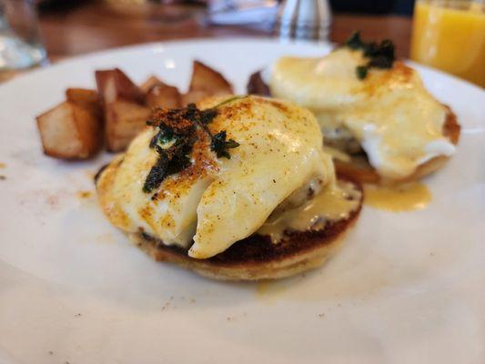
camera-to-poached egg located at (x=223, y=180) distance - 8.5 in.
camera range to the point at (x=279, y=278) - 9.0 in.
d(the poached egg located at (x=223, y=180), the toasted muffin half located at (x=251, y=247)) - 1.1 in.
